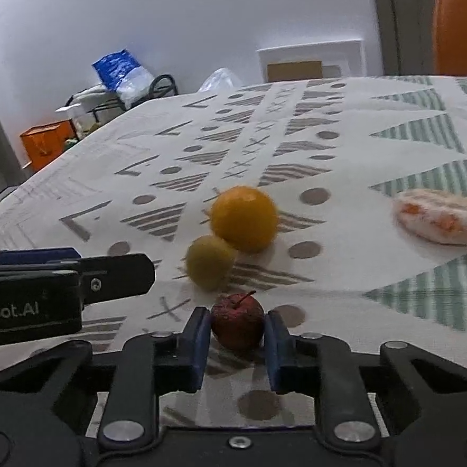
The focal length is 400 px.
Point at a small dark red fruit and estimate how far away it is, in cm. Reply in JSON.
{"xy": [235, 316], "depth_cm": 13.0}
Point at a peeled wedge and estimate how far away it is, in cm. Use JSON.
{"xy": [435, 216], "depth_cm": 18.8}
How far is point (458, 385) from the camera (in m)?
0.070
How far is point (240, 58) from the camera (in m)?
1.709
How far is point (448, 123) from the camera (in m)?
0.296
